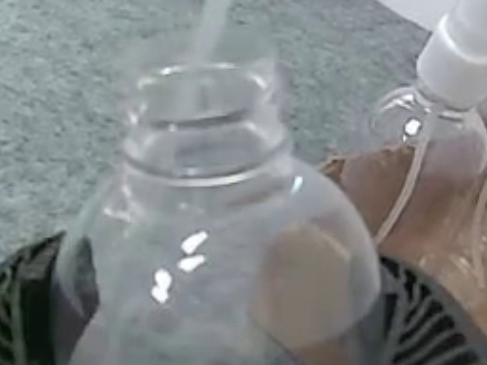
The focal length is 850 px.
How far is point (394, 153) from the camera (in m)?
0.261
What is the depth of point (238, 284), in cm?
10.4
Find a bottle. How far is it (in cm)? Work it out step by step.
Location: (219, 303)
Edges: (53, 291), (379, 283)
Size in the image = sqrt((379 - 53)^2 + (291 - 283)^2) = 326 px
Actual size: about 4.1 cm
Distance from the camera = focal length * actual size / size in the image = 850 * 4.1 / 326 = 10.7 cm
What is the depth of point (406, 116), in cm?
25.7
